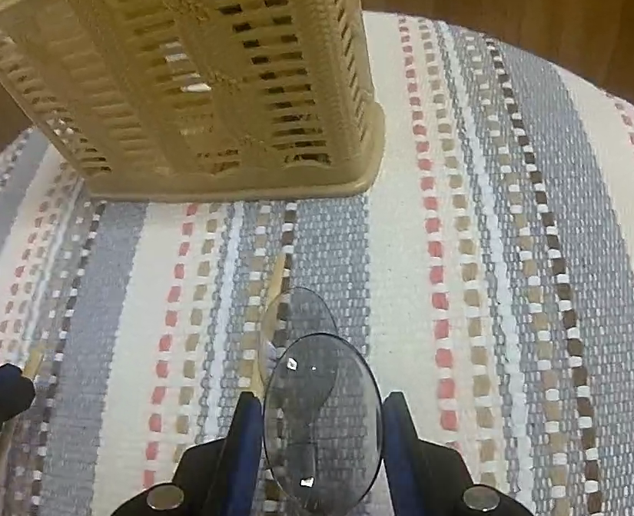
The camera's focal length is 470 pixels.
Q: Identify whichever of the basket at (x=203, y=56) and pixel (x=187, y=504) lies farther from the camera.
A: Of the basket at (x=203, y=56) and pixel (x=187, y=504), the more distant from the viewpoint is the basket at (x=203, y=56).
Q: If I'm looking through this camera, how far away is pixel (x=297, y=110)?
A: Looking through the camera, pixel (x=297, y=110) is about 19.7 centimetres away.
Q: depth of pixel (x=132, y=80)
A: Pixel (x=132, y=80) appears at a camera distance of 18.7 centimetres.
